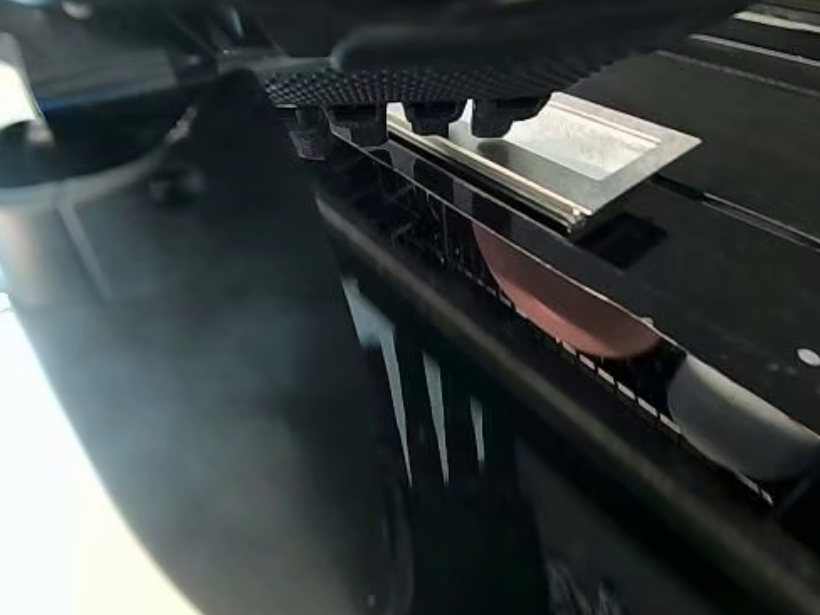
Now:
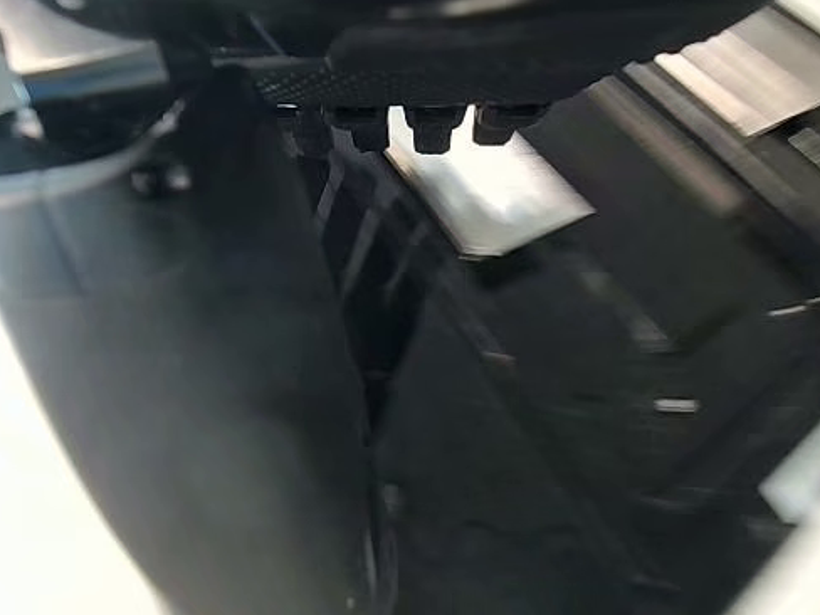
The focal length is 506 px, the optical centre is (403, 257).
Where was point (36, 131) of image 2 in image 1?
on the gripper
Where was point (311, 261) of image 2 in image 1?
on the gripper
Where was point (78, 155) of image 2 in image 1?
on the gripper
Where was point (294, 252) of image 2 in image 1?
on the gripper
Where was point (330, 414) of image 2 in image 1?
on the gripper
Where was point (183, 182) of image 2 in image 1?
on the gripper
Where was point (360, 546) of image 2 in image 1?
on the gripper
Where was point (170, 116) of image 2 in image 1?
on the gripper
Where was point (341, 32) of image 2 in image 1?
on the gripper
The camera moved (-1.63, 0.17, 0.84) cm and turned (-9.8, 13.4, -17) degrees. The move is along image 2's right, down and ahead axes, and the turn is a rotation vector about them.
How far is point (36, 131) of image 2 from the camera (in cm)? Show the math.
Match in image 1: it moves with the camera, so can't triangulate
Depth by eye ≈ 4.7 cm
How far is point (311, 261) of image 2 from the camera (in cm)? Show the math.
Match in image 1: it moves with the camera, so can't triangulate
Depth by eye ≈ 6.1 cm
